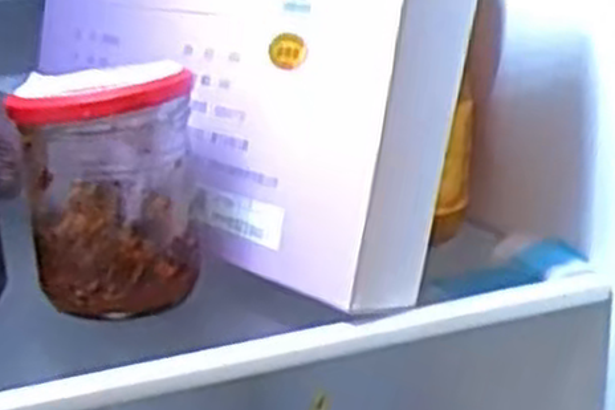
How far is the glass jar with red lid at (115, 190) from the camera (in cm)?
40.5
